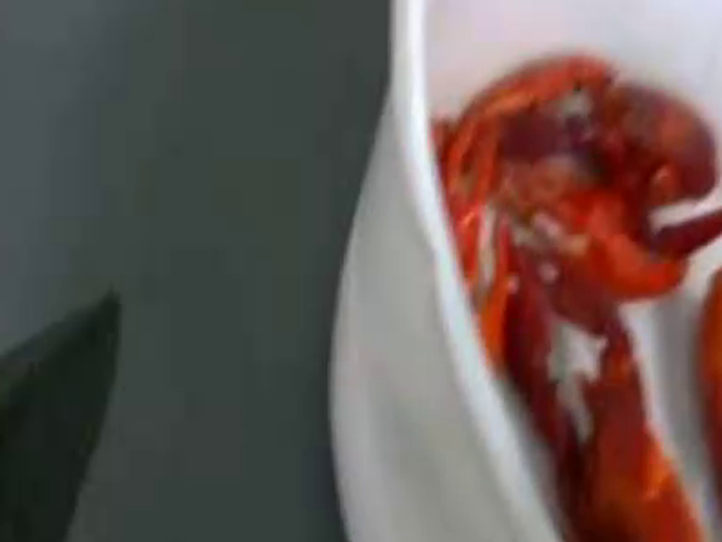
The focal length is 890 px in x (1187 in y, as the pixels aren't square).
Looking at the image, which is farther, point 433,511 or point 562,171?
point 562,171

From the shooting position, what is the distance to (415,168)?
0.444ft

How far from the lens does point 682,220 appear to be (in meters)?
0.27

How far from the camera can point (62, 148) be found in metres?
0.23

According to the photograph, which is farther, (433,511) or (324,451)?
(324,451)

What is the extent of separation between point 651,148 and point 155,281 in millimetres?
144

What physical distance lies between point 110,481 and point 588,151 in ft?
0.49

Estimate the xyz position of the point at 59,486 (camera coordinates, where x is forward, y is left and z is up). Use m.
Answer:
(0.109, 0.037, -0.020)

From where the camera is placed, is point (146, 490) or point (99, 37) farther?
point (99, 37)

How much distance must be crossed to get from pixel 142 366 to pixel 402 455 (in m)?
0.09

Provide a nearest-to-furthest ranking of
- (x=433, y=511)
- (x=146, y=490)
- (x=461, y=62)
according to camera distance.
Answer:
(x=433, y=511) → (x=146, y=490) → (x=461, y=62)

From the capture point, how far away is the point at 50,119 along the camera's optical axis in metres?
0.23

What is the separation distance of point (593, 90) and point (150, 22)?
12.9 centimetres

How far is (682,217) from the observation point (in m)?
0.27

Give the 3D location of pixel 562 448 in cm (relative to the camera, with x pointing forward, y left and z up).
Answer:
(21.7, -5.0, -3.3)

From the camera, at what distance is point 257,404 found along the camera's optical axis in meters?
0.22

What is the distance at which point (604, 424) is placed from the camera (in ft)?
0.70

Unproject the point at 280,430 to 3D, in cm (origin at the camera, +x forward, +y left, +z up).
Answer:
(22.2, 2.0, -3.0)

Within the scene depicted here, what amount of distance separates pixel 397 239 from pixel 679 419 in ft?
0.46

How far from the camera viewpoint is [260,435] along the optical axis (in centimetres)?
22.0

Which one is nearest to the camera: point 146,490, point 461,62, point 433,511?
point 433,511

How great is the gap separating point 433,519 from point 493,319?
0.279 feet

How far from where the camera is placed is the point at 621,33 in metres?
0.26
